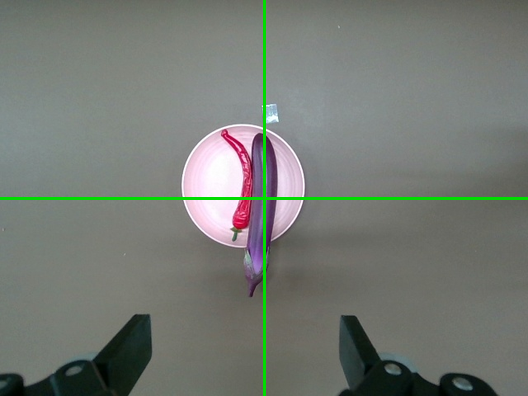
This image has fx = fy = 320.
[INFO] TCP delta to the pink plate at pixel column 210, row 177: left by 82 millimeters, up by 69 millimeters, forward by 368 millimeters
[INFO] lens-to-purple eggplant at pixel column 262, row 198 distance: 471 millimeters
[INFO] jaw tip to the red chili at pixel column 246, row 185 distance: 355 millimeters
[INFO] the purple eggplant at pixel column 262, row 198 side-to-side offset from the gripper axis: right by 4 millimeters
